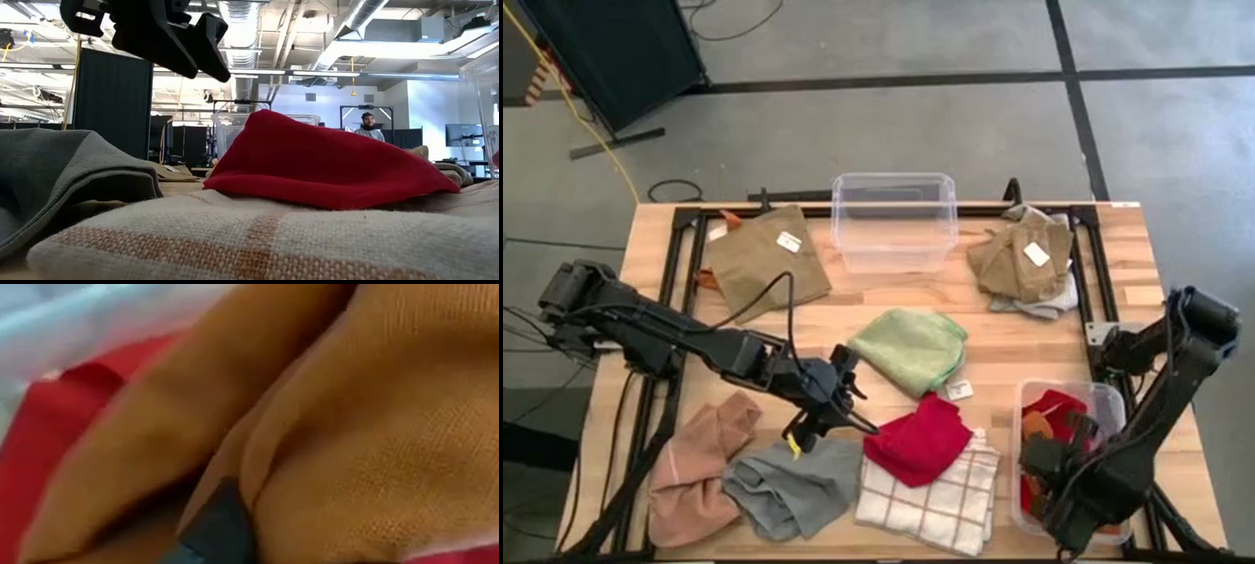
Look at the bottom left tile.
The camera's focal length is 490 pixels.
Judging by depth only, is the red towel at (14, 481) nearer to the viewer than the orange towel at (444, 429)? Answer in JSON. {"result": false}
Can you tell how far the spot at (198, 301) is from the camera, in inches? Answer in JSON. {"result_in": 7.2}
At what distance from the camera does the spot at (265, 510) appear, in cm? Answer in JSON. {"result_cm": 8.4}
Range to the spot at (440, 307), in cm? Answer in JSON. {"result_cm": 8.2}
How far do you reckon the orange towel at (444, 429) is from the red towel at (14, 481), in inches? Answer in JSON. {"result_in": 5.8}
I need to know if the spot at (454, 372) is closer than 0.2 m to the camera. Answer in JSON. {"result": true}
